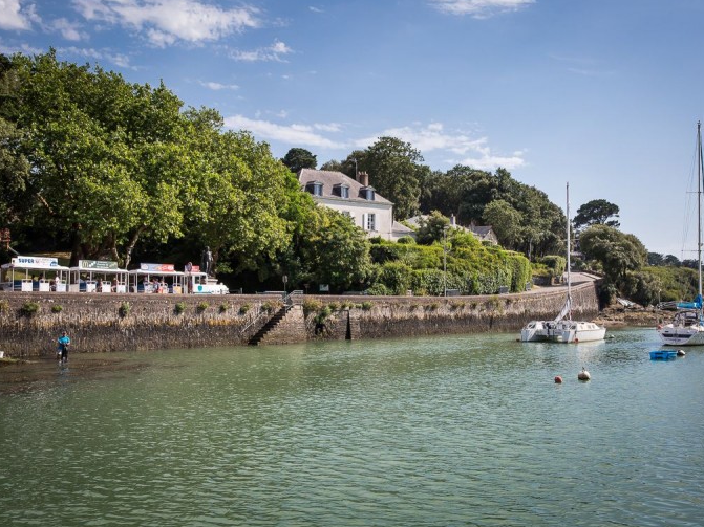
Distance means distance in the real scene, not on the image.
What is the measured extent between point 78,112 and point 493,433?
139 feet

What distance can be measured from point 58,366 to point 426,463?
26150 mm

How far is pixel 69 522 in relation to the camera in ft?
45.7

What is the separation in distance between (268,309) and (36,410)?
94.3ft

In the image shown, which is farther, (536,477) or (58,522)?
(536,477)

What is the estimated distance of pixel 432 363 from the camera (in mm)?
41984

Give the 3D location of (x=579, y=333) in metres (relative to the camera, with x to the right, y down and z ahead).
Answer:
(20.75, 6.40, 59.48)

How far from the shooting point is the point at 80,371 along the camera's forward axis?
35092 millimetres

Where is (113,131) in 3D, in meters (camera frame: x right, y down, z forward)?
(-19.90, -11.05, 55.22)

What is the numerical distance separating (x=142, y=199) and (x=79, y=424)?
28.6 meters

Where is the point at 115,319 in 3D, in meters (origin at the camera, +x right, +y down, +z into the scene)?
(-15.92, 3.75, 44.64)

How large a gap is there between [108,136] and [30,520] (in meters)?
42.9

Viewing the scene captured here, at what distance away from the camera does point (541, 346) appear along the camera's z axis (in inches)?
2190

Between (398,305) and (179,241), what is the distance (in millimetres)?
22770

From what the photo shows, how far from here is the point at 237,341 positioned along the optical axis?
50836 millimetres

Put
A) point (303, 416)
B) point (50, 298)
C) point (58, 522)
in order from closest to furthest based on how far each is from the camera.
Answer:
point (58, 522) < point (303, 416) < point (50, 298)

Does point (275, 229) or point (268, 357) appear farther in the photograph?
point (275, 229)

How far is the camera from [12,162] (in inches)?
1796

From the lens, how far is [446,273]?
75570 mm

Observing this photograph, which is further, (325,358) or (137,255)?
(137,255)

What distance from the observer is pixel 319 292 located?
68.8 meters

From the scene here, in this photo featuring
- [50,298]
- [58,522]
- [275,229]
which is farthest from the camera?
[275,229]

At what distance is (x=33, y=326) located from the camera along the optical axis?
40677 mm
